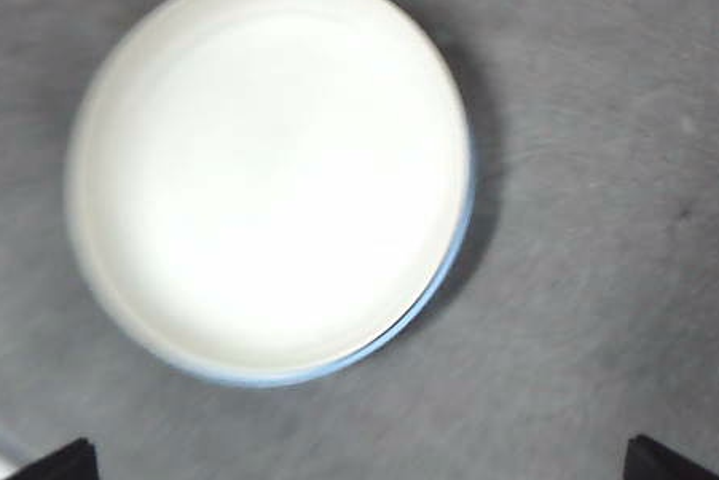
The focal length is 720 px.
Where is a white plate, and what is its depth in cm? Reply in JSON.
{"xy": [271, 182], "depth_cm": 37.0}
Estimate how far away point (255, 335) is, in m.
0.353
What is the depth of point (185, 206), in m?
0.383
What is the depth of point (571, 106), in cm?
34.3
